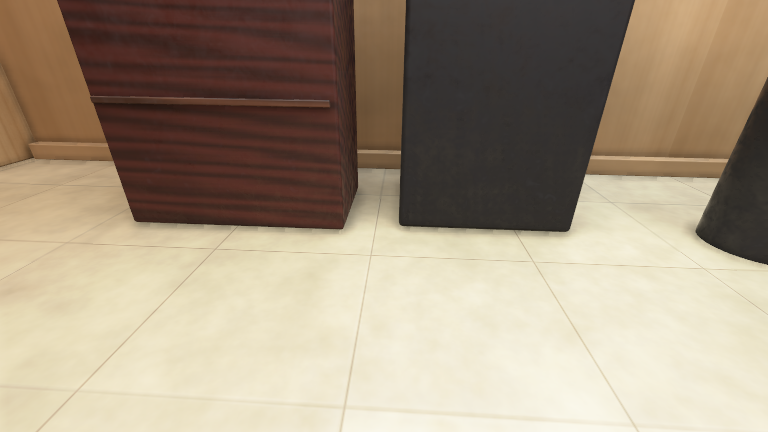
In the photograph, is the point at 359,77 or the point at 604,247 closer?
the point at 604,247

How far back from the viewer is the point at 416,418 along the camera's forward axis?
522mm

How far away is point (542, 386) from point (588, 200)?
983 millimetres

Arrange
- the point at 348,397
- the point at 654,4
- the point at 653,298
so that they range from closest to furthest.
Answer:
the point at 348,397, the point at 653,298, the point at 654,4

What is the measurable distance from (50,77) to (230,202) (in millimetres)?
1404

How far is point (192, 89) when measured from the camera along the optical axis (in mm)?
909

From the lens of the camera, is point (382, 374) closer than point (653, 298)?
Yes

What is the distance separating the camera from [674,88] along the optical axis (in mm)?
1477

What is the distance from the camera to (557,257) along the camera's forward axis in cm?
94.3

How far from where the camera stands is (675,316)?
73.3 centimetres

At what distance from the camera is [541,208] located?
1038 mm

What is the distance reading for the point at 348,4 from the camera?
1019mm

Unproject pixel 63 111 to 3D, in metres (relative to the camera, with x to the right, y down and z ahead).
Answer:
(-1.611, -0.525, 1.682)

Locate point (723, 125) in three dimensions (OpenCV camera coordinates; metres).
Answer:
(1.553, -0.414, 1.531)

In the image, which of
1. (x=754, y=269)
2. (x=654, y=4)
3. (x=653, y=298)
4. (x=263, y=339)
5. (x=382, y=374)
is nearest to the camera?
(x=382, y=374)

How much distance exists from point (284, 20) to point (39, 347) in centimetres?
86.1

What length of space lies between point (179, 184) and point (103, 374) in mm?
602

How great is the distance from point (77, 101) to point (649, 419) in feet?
7.90

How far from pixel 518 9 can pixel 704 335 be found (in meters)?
0.83

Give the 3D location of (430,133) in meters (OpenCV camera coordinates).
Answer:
(0.133, -0.236, 0.958)

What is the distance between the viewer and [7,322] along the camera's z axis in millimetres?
697

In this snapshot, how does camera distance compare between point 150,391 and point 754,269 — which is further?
point 754,269

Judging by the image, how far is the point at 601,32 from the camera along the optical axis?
82.7cm
